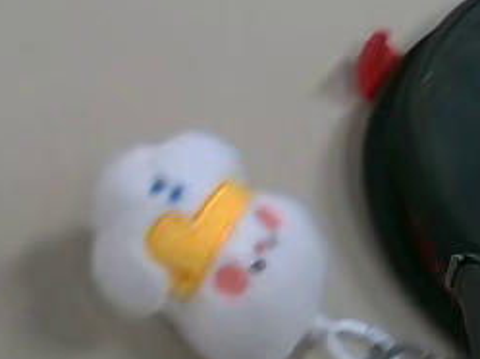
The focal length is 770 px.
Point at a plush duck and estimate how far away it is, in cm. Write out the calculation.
Pixel: (207, 248)
Endpoints: (191, 342), (304, 208)
Span in the image = √((304 − 191)² + (342 − 208)²) = 175 px
Physical span ≈ 4.5 cm
Distance from the camera = focal length × physical span ÷ span in the image = 770 × 4.5 ÷ 175 = 19.8 cm
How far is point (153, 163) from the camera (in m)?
0.191
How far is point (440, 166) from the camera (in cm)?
22.0
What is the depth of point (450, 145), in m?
0.224
